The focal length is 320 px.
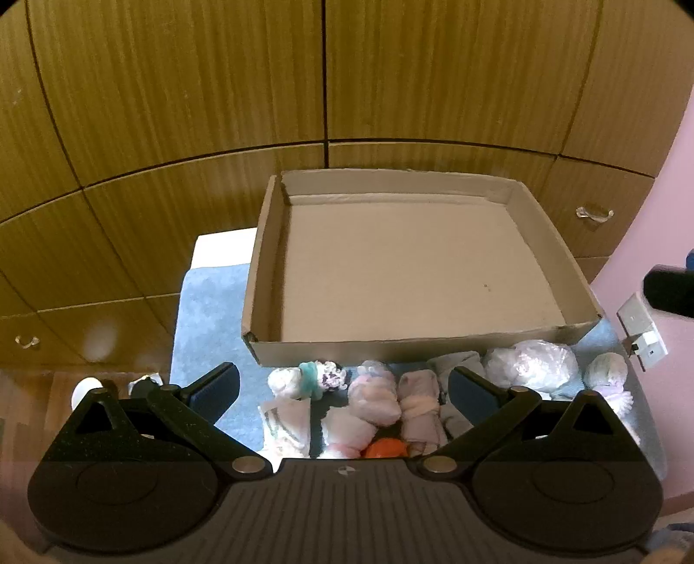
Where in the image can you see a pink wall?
(668,208)

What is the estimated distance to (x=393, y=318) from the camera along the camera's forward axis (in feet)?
0.962

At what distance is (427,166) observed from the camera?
1.242 feet

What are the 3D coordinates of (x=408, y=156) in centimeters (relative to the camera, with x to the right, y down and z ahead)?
(7.4, -16.5, 36.6)

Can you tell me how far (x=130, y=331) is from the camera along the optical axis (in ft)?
1.851

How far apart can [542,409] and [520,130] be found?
1.284 ft

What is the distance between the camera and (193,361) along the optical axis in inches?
10.08

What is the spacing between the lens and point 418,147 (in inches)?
14.04

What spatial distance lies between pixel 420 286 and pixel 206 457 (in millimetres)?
279

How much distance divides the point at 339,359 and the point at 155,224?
0.345 meters

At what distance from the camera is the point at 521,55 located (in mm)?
250

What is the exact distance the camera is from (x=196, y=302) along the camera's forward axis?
294 millimetres

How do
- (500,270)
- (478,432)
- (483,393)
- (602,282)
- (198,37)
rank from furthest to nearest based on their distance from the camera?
(602,282)
(500,270)
(198,37)
(483,393)
(478,432)

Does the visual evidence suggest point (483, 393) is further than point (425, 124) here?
No

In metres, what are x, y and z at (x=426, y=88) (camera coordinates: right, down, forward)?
(0.086, -0.224, 0.296)

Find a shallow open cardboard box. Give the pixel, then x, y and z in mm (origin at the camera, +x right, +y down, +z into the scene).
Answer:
(559,336), at (197, 41, 251)

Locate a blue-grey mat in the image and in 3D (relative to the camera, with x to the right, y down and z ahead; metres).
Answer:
(208, 313), at (-0.134, 0.020, 0.289)

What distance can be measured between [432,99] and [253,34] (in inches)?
8.12

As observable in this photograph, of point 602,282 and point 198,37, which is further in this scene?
point 602,282

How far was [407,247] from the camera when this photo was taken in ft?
1.133

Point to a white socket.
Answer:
(641, 332)
